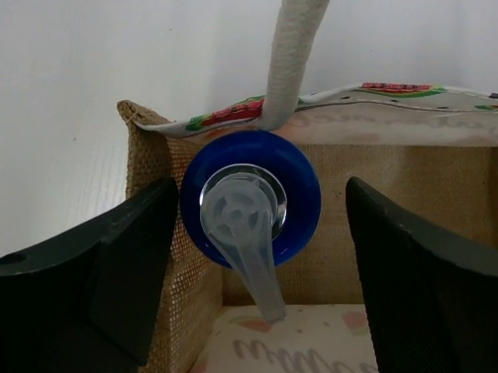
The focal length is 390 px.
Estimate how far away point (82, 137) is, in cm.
29.6
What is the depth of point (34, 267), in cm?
6.6
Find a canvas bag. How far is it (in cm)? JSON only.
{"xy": [473, 161], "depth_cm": 26.9}
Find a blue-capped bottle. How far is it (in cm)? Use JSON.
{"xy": [251, 191], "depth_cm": 10.4}
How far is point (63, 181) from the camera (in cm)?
29.5
